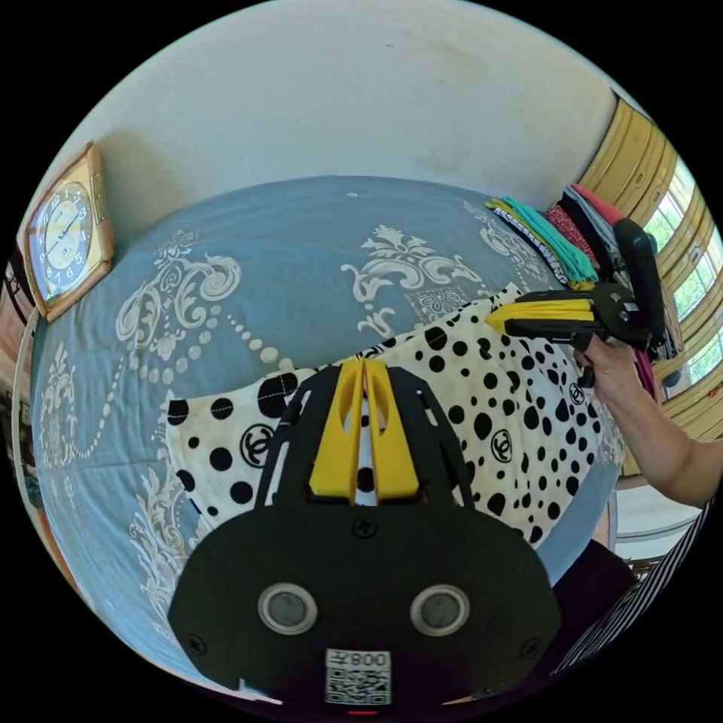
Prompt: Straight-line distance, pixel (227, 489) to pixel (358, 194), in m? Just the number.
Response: 0.681

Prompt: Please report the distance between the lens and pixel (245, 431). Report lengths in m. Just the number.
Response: 0.194

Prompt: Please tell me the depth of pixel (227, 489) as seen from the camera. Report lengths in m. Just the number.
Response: 0.168

